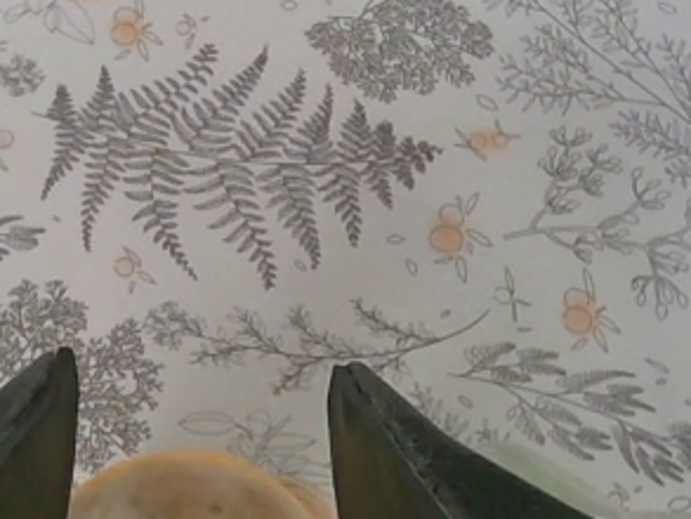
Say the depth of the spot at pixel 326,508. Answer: ~13.4 inches
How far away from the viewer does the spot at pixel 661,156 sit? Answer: ~15.5 inches
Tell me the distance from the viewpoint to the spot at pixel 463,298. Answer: ~14.4 inches
